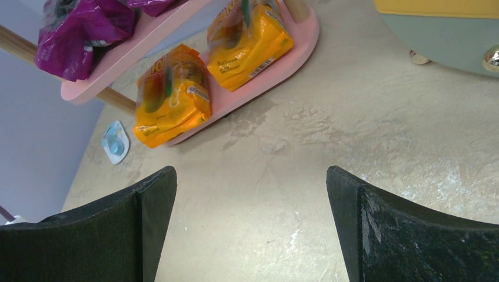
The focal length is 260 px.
Input: To reach the wooden post at (15, 44) starting at the packet at (173, 107), which would be the wrong way to move in the image, left or right?
Output: right
Input: If I pad the canvas so the wooden post at (15, 44) ends up centred, which side needs no padding, left or right?
Output: right
